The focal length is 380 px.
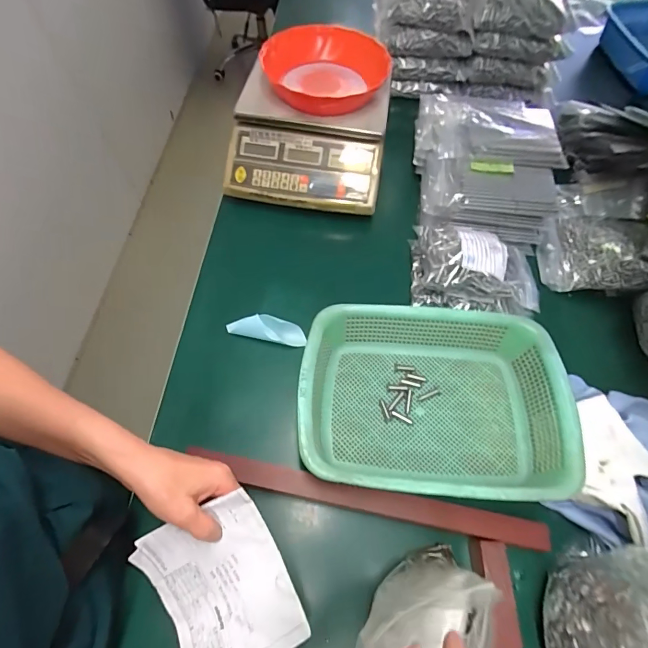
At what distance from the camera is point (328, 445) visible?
1.518 ft

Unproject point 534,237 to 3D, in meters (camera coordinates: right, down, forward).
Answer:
(0.334, -0.138, 0.602)

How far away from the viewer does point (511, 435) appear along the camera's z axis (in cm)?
47.0

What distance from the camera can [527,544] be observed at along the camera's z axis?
1.298 ft

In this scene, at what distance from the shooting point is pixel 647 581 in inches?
10.97

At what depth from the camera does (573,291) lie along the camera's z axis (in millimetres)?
581

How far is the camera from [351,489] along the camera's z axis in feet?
1.373

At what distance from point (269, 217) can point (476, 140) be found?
0.356m

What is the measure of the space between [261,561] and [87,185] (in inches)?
71.39

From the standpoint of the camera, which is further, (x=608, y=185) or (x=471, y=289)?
(x=608, y=185)

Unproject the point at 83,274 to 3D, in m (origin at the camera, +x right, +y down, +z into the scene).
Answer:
(-1.176, -0.240, 1.855)

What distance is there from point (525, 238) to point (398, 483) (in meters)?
0.448

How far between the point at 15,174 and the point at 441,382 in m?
1.881

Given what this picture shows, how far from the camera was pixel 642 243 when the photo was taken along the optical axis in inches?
22.53

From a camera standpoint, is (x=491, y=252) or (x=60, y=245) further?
(x=60, y=245)

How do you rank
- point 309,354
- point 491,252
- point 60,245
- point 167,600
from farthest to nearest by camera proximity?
1. point 60,245
2. point 491,252
3. point 309,354
4. point 167,600

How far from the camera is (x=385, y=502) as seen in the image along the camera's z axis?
0.415 metres

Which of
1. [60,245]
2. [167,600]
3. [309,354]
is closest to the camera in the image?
[167,600]

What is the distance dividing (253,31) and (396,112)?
1648mm

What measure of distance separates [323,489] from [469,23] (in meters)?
0.853

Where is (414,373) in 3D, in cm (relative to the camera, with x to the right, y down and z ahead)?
(12.5, 6.7, 52.1)

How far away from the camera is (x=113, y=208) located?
1737mm
